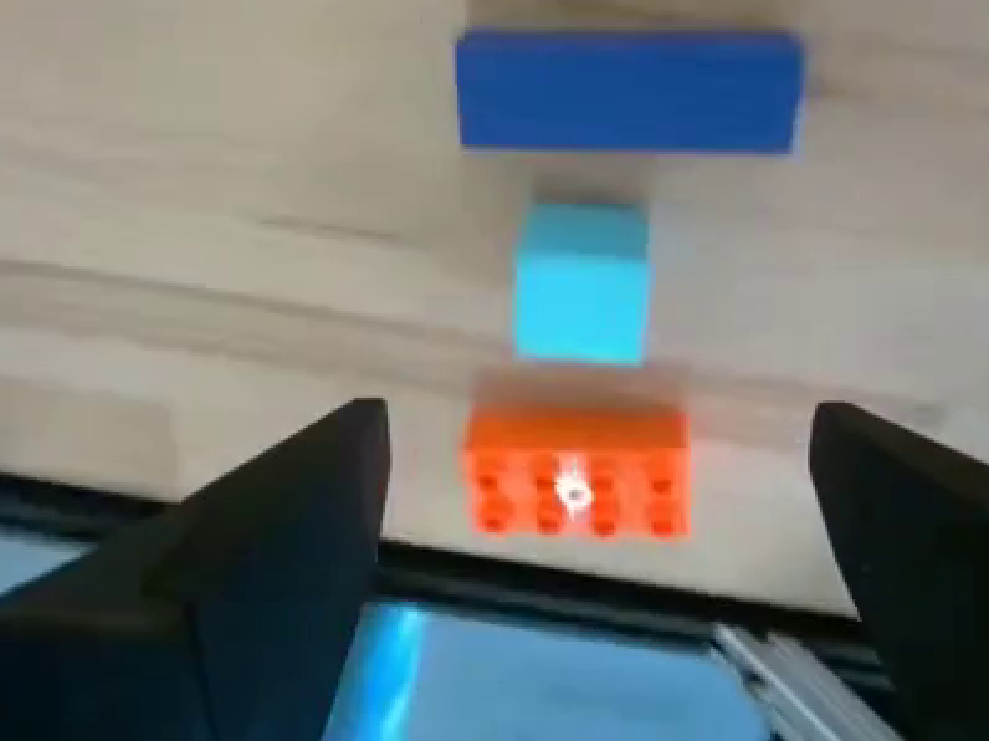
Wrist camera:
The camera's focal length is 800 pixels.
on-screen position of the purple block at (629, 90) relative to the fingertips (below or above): above
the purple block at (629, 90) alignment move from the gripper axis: 0.011 meters right and 0.034 meters up
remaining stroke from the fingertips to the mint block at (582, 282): 0.079 meters
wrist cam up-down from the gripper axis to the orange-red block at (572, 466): 0.073 meters down
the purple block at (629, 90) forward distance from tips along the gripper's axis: 0.083 meters
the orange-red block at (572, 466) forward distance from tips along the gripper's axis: 0.099 meters
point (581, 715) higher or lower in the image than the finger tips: lower
